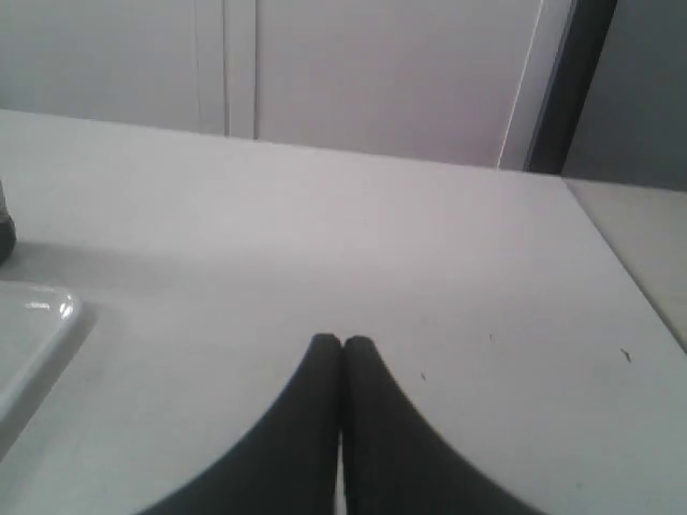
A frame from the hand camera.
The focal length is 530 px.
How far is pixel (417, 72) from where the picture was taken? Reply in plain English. 42.5 inches, roughly.
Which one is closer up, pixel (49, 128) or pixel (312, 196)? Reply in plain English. Pixel (312, 196) is nearer the lens.
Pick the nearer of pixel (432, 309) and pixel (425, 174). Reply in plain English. Going with pixel (432, 309).
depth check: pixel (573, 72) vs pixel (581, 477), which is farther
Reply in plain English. Pixel (573, 72) is the more distant one.
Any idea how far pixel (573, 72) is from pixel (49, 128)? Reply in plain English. About 35.5 inches, straight-line.
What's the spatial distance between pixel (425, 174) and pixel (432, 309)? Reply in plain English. approx 11.2 inches
